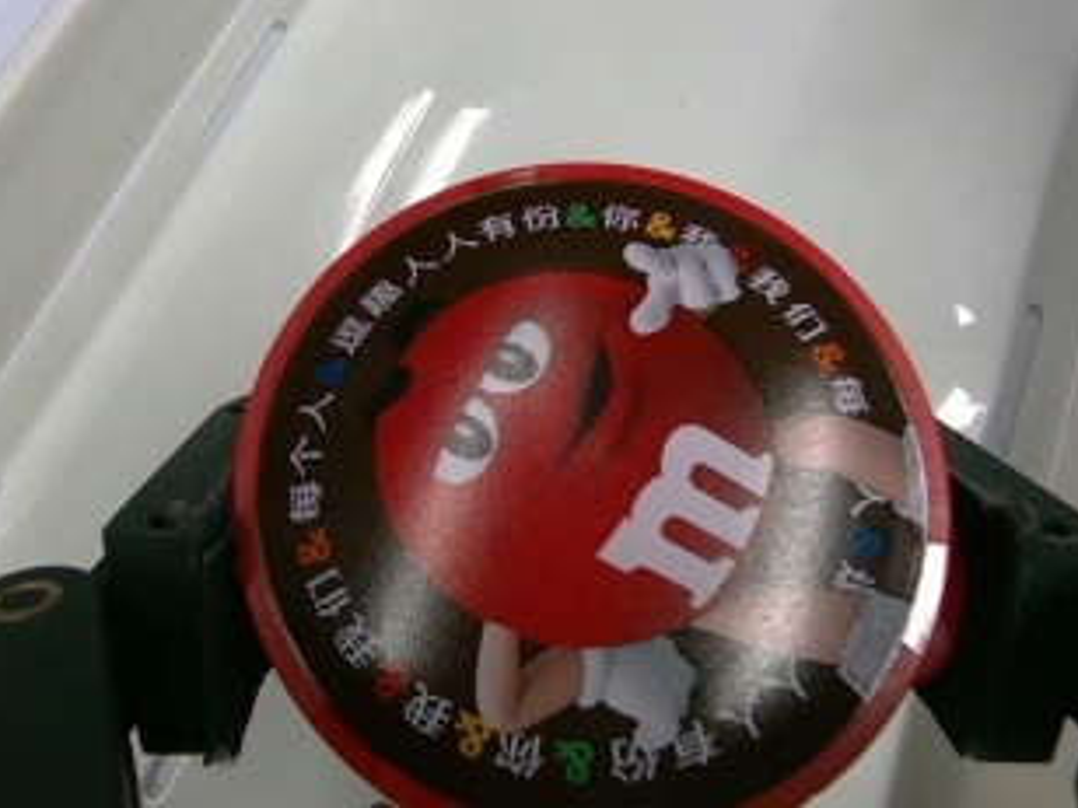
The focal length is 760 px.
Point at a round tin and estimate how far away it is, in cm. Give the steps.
Position in the image: (593, 505)
Edges: (236, 484), (946, 484)
Span in the image = 946 − 236 = 710 px
Physical span ≈ 6.6 cm
Depth = focal length × physical span / span in the image = 760 × 6.6 / 710 = 7.1 cm
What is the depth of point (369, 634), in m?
0.07
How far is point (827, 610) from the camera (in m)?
0.07
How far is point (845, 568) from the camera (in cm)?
6.8
